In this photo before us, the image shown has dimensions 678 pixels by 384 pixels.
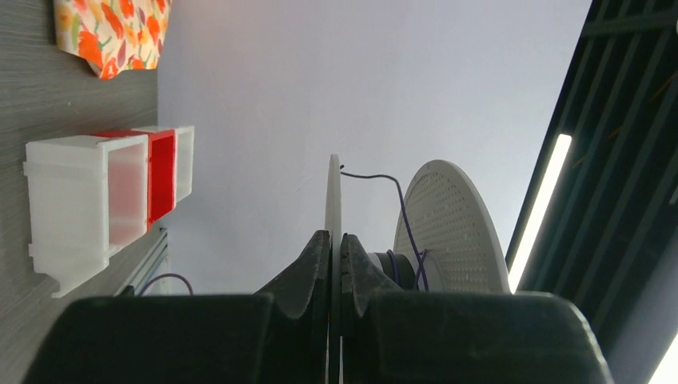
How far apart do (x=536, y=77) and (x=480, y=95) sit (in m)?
0.14

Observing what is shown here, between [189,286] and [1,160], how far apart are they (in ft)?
2.09

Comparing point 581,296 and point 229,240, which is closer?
point 229,240

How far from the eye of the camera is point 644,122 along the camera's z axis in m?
1.92

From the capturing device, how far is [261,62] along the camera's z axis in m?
0.74

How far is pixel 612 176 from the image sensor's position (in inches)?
79.27

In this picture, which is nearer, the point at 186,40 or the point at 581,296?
the point at 186,40

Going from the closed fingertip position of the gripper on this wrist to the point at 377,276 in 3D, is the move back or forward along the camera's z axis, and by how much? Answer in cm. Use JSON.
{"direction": "back", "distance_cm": 5.9}

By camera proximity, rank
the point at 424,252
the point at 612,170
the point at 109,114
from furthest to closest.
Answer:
the point at 612,170 > the point at 109,114 > the point at 424,252

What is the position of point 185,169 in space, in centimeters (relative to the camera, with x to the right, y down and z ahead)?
(-31.3, -5.1, 70.0)

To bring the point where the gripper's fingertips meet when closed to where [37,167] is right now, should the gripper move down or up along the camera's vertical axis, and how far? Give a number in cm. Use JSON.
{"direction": "up", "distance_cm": 4.5}

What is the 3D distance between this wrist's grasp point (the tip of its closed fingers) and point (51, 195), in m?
0.37

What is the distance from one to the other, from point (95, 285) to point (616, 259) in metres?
2.52

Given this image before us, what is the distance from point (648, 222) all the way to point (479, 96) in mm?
1669

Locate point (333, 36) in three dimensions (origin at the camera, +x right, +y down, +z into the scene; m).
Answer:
(-0.011, -0.339, 0.739)

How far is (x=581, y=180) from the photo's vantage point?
7.210 ft

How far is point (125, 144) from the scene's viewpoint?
1.336ft

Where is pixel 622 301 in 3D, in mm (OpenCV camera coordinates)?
(1612, 608, 1940)

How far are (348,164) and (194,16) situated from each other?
1.483 feet

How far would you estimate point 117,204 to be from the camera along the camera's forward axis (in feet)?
1.55

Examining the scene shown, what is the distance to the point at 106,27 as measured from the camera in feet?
1.38

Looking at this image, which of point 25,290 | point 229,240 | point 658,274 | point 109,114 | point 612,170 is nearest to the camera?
point 25,290

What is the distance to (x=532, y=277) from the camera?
2637 mm

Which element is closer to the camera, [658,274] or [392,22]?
[392,22]

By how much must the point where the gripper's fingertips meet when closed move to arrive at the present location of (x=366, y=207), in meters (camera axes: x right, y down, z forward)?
(0.073, 0.016, 0.734)

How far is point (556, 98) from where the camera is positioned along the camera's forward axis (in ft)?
2.80

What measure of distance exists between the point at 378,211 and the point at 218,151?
0.42 metres
